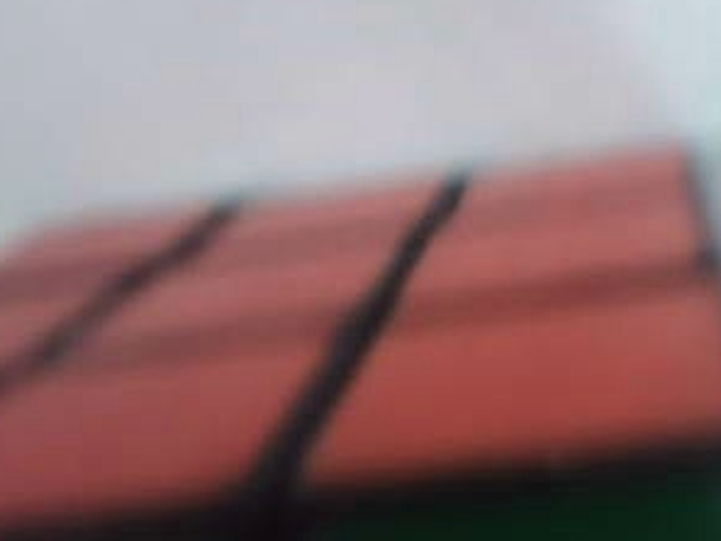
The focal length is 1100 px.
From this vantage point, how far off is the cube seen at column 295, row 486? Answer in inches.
2.0 in
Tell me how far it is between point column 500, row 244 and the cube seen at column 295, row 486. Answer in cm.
3.1 cm
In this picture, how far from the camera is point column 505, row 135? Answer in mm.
92 mm
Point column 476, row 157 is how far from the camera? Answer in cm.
9.4 cm
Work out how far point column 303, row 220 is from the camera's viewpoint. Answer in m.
0.095 m
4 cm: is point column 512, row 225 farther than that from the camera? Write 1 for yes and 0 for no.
1
